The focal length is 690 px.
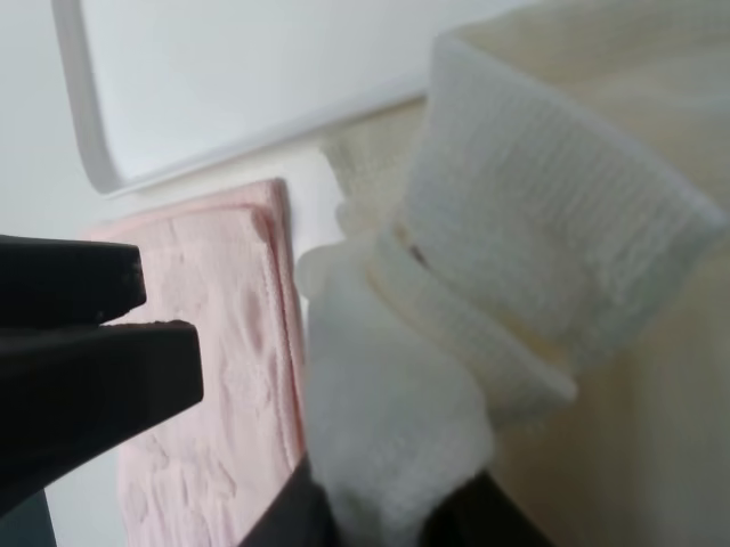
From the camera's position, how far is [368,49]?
0.608 ft

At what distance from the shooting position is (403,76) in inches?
6.98

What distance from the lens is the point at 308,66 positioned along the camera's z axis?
0.681 ft

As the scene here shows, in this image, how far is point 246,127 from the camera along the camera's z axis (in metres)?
0.24

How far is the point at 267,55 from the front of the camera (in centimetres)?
22.3

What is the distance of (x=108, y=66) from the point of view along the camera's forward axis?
32.6 centimetres

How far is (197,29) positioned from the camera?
0.831ft

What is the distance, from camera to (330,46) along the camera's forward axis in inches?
7.79

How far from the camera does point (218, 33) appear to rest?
0.799 ft

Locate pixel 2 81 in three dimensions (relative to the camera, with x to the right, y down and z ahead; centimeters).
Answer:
(-24.4, -13.0, 46.7)
